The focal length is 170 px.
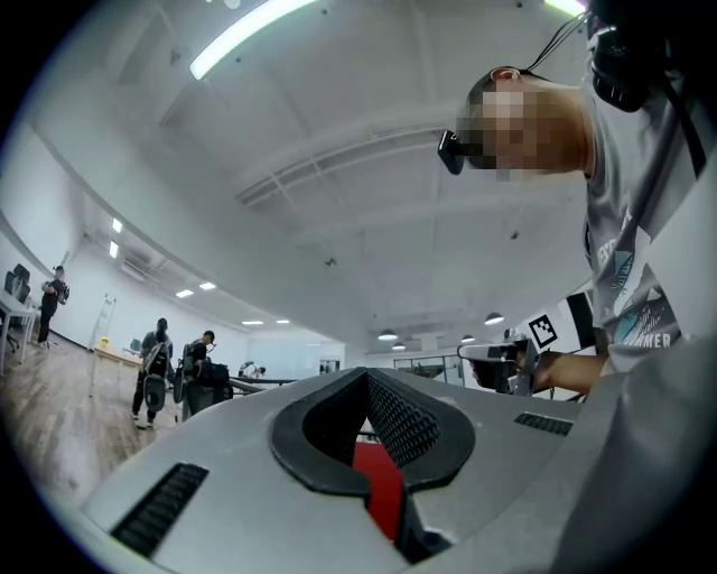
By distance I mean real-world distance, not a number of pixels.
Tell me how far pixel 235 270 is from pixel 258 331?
6692 mm

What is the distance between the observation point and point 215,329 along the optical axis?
5.97 metres

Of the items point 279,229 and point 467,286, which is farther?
point 467,286

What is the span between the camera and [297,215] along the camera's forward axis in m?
3.00

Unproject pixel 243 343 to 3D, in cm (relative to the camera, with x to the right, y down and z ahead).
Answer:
(-605.2, 291.0, 727.3)

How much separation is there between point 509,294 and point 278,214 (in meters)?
7.68

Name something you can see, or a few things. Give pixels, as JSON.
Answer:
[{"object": "red table", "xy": [379, 493]}]

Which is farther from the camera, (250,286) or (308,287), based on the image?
(308,287)

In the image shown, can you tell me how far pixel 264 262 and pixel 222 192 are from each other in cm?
148.1

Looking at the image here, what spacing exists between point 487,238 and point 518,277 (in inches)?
101.72

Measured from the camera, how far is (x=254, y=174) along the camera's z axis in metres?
1.99

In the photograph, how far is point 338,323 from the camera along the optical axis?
5.74 metres

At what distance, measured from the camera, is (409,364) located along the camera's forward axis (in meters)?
8.27

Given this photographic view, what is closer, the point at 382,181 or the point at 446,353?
the point at 382,181

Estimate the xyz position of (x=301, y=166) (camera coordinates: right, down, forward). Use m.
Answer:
(-0.815, -1.587, 1.895)

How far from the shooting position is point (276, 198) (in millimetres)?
2598

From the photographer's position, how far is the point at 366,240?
146.18 inches

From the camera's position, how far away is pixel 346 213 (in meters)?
2.96
